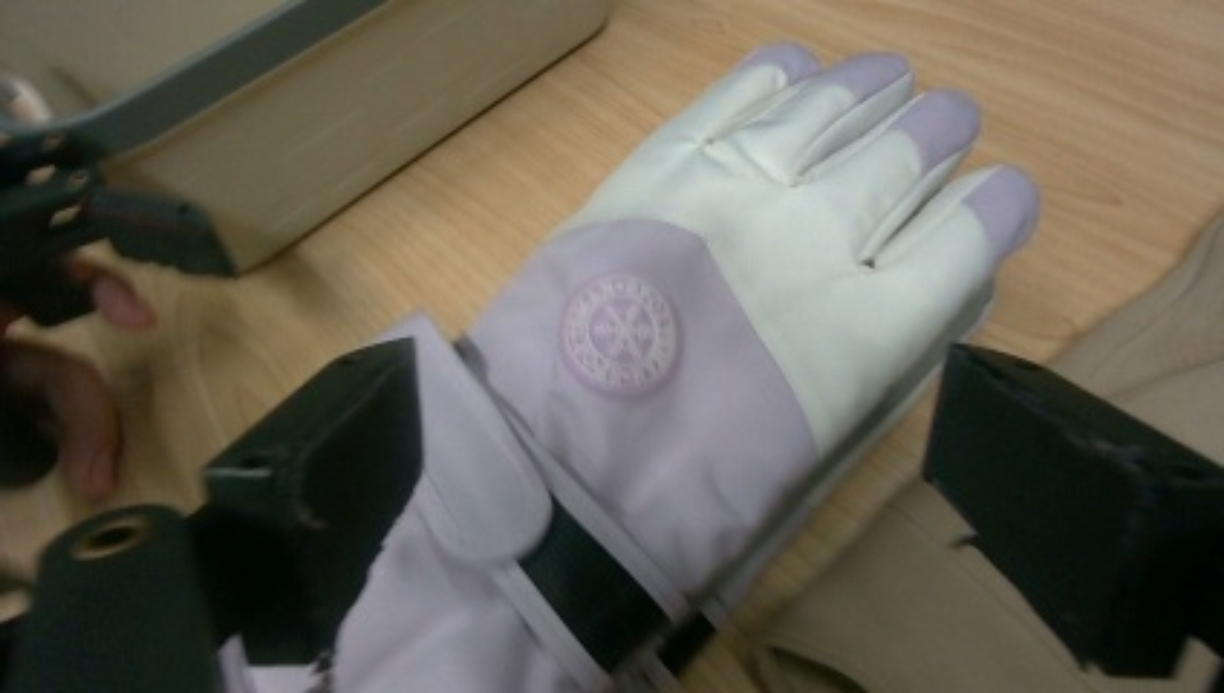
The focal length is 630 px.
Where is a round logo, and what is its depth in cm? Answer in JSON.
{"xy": [619, 324], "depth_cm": 14.5}
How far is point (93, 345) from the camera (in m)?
0.268
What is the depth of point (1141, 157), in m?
0.241
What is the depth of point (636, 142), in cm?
28.6
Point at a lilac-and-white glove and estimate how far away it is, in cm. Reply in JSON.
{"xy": [737, 310], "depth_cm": 15.1}
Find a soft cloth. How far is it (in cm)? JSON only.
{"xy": [910, 622], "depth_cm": 16.7}
